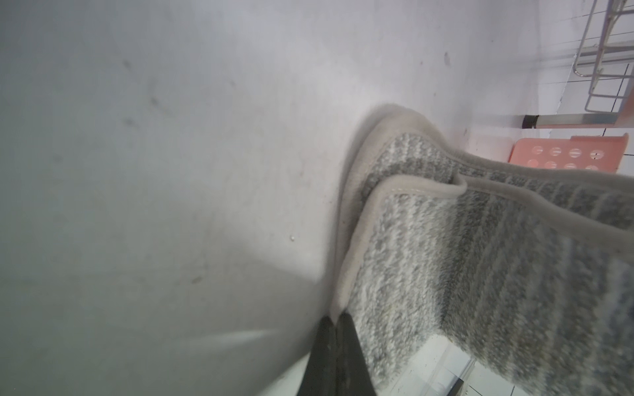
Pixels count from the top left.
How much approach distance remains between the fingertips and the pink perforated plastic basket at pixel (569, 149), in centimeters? ~15.5 centimeters
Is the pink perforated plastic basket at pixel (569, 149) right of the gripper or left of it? right
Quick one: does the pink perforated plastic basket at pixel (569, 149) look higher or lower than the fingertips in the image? higher
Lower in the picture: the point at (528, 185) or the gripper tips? the gripper tips
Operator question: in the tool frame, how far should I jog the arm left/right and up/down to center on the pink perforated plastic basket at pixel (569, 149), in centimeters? right: 24.7 centimeters, up: 2.9 centimeters
